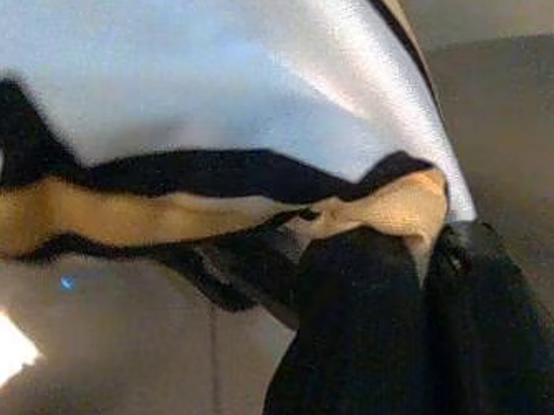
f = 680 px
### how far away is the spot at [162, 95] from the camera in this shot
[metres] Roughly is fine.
approx. 0.09 m

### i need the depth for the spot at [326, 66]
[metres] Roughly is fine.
approx. 0.09 m

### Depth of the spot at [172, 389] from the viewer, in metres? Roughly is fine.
approx. 0.61 m

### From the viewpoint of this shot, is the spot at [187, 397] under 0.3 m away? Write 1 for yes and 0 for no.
0

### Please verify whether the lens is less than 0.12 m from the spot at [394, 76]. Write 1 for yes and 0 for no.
1

